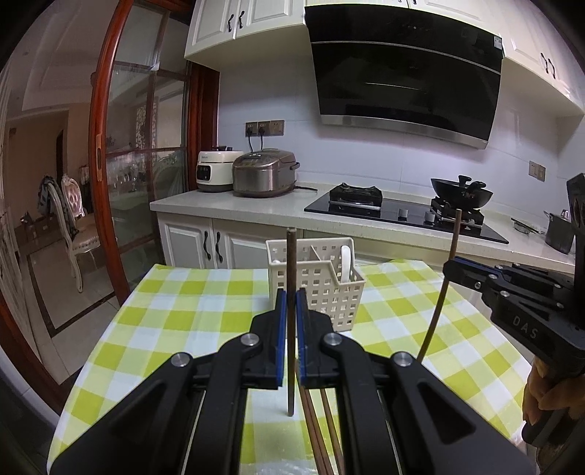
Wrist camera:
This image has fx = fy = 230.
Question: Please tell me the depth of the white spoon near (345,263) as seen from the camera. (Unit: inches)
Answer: 15 in

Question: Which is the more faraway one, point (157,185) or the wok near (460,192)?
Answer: point (157,185)

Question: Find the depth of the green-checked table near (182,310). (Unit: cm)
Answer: 40 cm

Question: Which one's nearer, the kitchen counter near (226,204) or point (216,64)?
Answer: the kitchen counter near (226,204)

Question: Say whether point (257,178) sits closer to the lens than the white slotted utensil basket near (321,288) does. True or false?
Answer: false

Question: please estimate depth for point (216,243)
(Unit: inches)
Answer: 35 in

